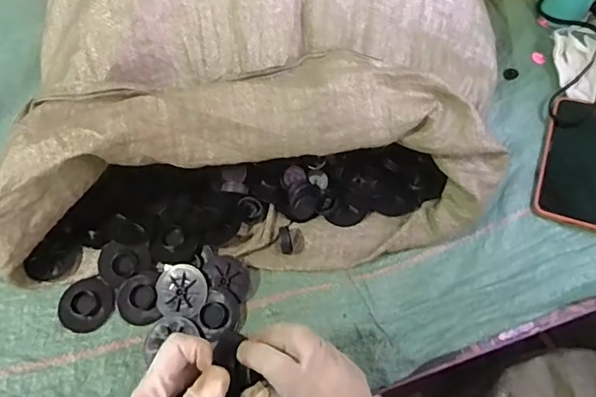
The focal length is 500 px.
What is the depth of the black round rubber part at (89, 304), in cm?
48.9
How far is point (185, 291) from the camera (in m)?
0.49
